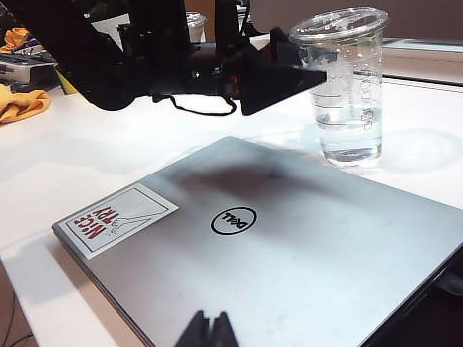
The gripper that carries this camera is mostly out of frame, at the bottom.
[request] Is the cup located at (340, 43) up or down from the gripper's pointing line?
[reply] Down.
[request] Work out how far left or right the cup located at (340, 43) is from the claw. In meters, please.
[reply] Right: 0.077 meters.
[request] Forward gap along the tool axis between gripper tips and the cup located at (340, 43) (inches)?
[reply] 13.1 inches.
